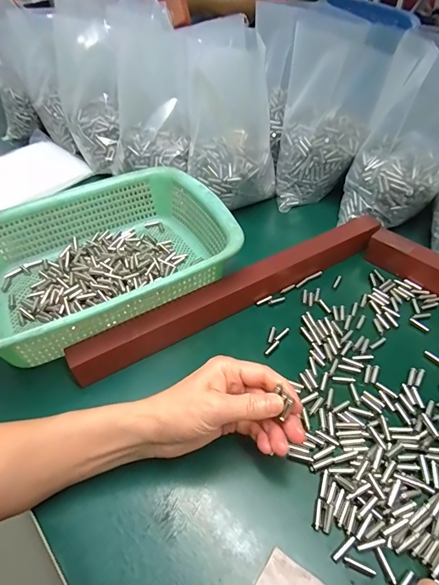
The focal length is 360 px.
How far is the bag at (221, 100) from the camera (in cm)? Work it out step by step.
Edges: (217, 18), (233, 210)
True size: about 26.9 cm
Size in the image = sqrt((233 - 217)^2 + (210 - 18)^2) = 193 px
Distance from the camera = focal length * true size / size in the image = 360 * 26.9 / 193 = 50.2 cm
